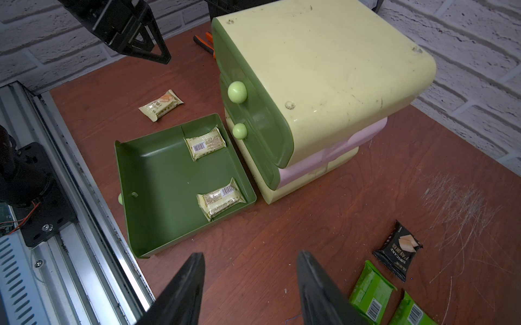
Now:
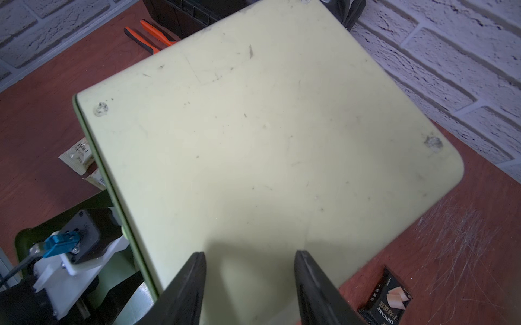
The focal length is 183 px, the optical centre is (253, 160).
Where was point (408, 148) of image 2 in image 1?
[402, 52]
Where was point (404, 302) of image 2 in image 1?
[414, 247]
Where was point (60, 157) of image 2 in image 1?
[140, 108]
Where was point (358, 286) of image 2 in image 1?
[372, 233]
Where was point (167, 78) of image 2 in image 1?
[264, 13]
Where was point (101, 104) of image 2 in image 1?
[230, 19]
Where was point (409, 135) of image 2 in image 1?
[402, 47]
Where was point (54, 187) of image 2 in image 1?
[131, 126]
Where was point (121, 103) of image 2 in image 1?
[240, 19]
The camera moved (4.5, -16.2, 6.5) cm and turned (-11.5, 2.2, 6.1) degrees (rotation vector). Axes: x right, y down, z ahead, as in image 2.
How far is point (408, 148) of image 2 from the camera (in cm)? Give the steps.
In image 1: (402, 52)
Lens distortion: small, but non-square pixels can throw off triangulation
Estimated depth ≈ 11.7 cm
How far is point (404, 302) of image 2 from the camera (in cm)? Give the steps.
In image 1: (414, 247)
Lens distortion: small, but non-square pixels can throw off triangulation
Estimated depth ≈ 28.4 cm
